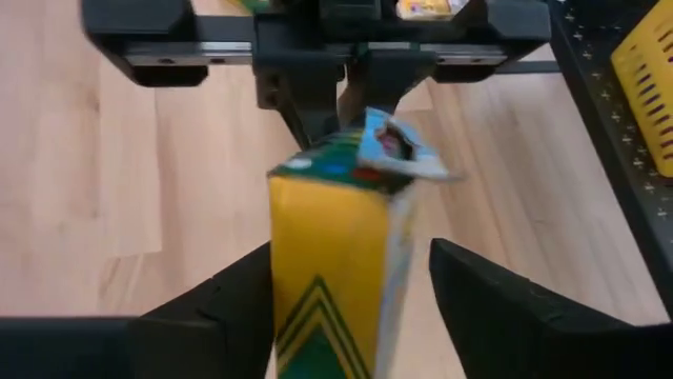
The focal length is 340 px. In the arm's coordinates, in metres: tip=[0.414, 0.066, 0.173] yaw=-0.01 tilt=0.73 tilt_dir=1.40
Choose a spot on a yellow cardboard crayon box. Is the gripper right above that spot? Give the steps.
Yellow cardboard crayon box: at (340, 187)
Spot straight below the gripper: (315, 291)
Error right in the picture ≈ -0.015 m (measured parallel to the ground, though from here the point appears right of the landing spot)
Error up in the picture ≈ 0.005 m
Picture right, in the arm's axes = (cos(yaw), sin(yaw)) = (cos(-0.01), sin(-0.01)) = (1.000, -0.010)
Picture up, in the arm's axes = (-sin(yaw), cos(yaw)) = (0.010, 1.000)
Move = error right * picture right + error up * picture up = -0.015 * (1.000, -0.010) + 0.005 * (0.010, 1.000) = (-0.015, 0.005) m
Target = tip + move = (0.414, 0.066) + (-0.015, 0.005) = (0.399, 0.071) m
Distance to move = sqrt((-0.015)^2 + 0.005^2) = 0.016 m
Lined up (within 0.02 m)? 0.016 < 0.02, so yes
